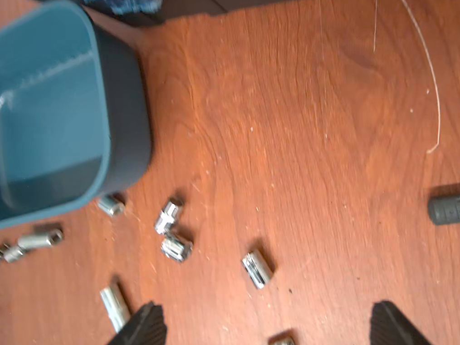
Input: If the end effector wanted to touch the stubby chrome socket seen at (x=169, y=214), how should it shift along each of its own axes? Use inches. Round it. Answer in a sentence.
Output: The fingertips will meet the stubby chrome socket seen at (x=169, y=214) after a gripper-frame move of 4 in left, 3 in down and 6 in forward.
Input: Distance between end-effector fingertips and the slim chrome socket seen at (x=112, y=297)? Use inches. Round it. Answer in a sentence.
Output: The slim chrome socket seen at (x=112, y=297) is located 10 in from the end effector's fingertips.
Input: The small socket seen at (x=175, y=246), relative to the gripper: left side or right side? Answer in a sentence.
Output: To bring the tool in line with the small socket seen at (x=175, y=246), nudge it left.
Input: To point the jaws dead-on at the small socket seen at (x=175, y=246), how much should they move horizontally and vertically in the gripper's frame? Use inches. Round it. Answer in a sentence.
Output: The alignment correction needed for the small socket seen at (x=175, y=246) in the gripper's frame is 3 in left and 4 in down.
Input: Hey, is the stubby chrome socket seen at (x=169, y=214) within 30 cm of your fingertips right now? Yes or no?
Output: Yes
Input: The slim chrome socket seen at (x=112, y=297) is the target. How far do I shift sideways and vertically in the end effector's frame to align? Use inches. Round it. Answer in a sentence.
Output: To center the slim chrome socket seen at (x=112, y=297) on the tool axis, the gripper moves 6 in left and 6 in down.
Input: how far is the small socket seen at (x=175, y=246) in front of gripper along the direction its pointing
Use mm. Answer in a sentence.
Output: To be level with the small socket seen at (x=175, y=246), the gripper must still advance 137 mm.
